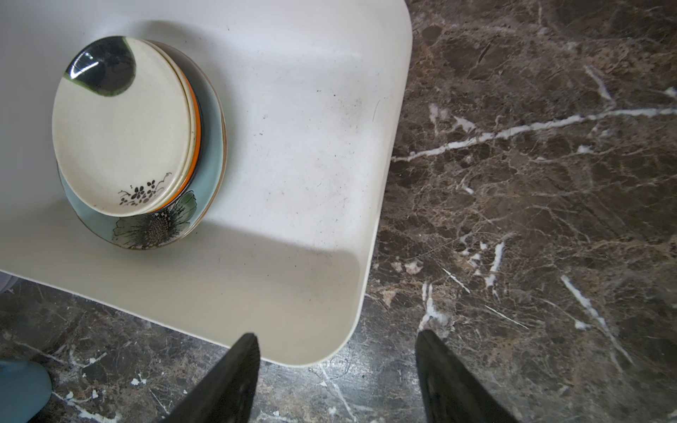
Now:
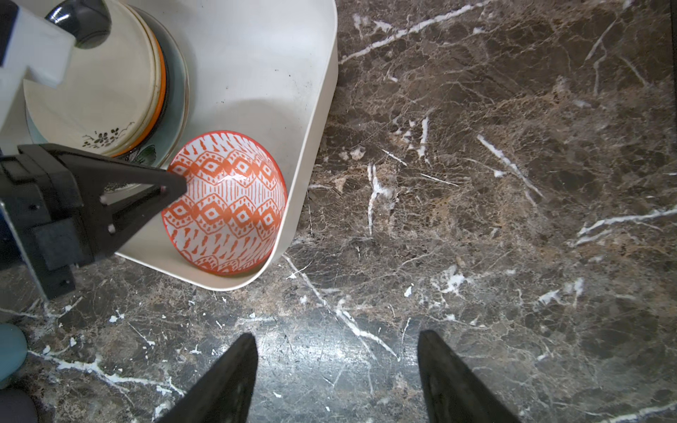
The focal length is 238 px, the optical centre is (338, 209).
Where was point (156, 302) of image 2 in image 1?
[178, 376]
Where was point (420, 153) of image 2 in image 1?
[488, 282]
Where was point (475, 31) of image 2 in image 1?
[581, 149]
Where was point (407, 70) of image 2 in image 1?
[487, 183]
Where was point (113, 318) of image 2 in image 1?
[135, 381]
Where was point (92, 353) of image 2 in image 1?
[112, 410]
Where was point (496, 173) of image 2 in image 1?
[578, 324]
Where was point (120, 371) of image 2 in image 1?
out of view
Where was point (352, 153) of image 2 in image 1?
[407, 266]
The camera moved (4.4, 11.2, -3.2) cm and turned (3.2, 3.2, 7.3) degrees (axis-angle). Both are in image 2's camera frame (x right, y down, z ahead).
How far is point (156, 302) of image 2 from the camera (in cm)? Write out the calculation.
Match in image 1: (178, 376)
Lens distortion: small, but non-square pixels can throw off triangulation
Depth by eye ≈ 28.0 cm
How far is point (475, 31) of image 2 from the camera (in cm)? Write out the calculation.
Match in image 1: (581, 149)
Lens distortion: small, but non-square pixels can throw off triangulation
Depth by eye ≈ 24.4 cm
